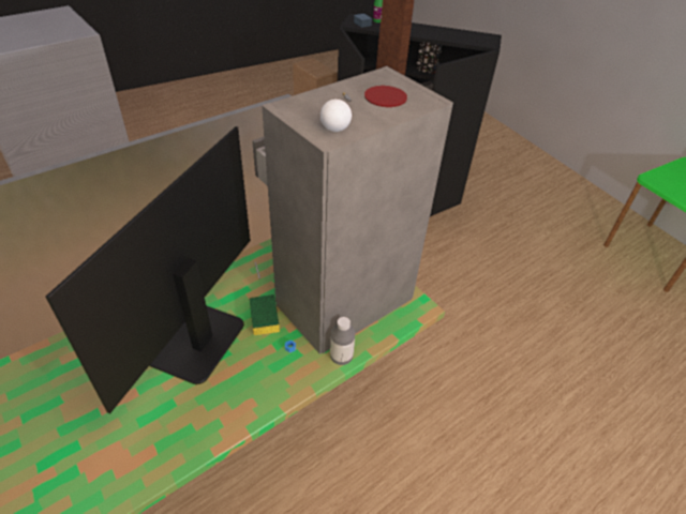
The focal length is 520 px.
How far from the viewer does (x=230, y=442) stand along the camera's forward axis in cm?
114.0

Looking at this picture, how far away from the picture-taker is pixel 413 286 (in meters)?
1.43

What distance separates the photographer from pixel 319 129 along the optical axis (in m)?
0.96

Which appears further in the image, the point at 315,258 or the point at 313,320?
the point at 313,320

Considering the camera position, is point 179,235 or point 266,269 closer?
point 179,235

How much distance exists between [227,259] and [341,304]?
0.33m

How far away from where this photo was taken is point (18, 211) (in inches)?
52.22

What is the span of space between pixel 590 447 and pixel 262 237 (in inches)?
59.45

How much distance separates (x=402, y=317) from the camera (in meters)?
1.42

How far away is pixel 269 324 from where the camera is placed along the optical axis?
4.383 ft

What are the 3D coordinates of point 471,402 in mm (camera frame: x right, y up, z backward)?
(529, -600, -2140)

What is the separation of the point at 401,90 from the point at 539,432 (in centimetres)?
157.4

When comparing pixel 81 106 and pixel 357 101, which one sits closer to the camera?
pixel 357 101

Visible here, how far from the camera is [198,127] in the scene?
1511 mm

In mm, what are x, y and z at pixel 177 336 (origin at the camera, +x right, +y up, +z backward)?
(-424, -205, -1327)

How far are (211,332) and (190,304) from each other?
0.17 metres

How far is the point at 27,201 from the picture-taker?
1326 mm
